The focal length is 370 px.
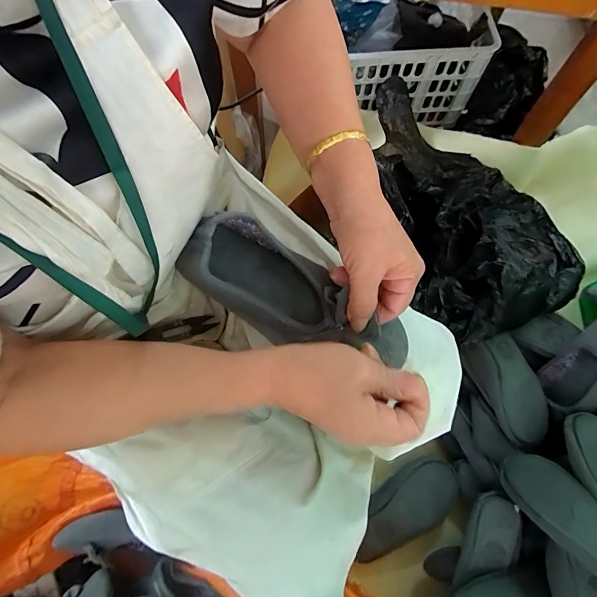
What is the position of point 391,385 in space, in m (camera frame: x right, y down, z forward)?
(0.070, 0.065, 0.276)

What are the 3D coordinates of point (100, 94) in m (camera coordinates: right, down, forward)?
(-0.098, -0.101, 0.182)

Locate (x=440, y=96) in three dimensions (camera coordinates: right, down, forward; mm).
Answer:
(330, -470, 854)

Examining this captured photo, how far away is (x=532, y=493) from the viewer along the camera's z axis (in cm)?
53.4

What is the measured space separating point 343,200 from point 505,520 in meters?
0.572

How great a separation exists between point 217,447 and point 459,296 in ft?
1.632

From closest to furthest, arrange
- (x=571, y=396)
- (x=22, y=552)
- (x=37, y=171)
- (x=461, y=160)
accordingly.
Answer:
(x=37, y=171) < (x=22, y=552) < (x=571, y=396) < (x=461, y=160)

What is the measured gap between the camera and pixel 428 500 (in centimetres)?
65.8

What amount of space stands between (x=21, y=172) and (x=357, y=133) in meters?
0.237

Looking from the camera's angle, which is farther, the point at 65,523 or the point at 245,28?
the point at 65,523

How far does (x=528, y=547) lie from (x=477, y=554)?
7.7 cm

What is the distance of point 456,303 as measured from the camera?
2.087 feet

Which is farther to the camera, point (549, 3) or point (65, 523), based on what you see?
point (65, 523)

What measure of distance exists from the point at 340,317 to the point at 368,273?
0.185 ft

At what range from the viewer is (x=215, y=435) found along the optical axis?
31.7 centimetres

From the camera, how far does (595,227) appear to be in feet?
2.764

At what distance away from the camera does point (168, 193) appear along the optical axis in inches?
10.09

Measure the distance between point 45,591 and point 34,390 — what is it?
641 millimetres

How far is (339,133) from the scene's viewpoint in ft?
0.986

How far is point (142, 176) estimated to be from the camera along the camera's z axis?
0.744ft

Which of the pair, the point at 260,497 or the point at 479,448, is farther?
the point at 479,448

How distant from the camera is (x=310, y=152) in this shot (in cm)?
31.3

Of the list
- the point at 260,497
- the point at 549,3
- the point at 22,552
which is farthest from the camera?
the point at 22,552
